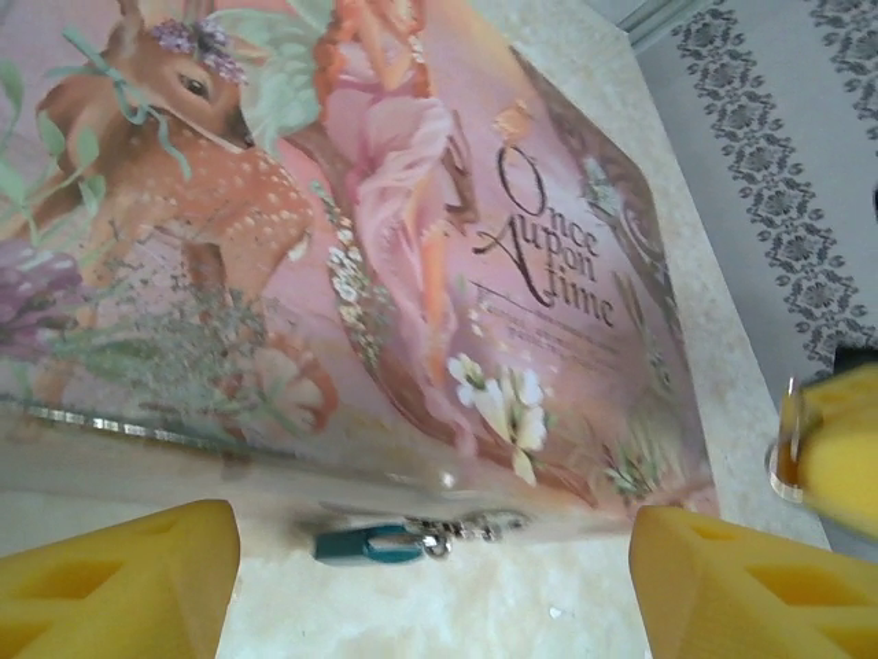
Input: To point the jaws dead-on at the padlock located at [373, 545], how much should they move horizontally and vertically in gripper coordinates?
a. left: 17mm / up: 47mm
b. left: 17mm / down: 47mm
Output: b
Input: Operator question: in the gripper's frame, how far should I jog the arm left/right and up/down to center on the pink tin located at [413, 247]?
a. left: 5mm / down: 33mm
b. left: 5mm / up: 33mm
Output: b
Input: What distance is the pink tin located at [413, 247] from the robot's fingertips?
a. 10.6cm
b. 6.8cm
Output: b
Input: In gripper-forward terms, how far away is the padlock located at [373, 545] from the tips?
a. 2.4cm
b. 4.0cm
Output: b
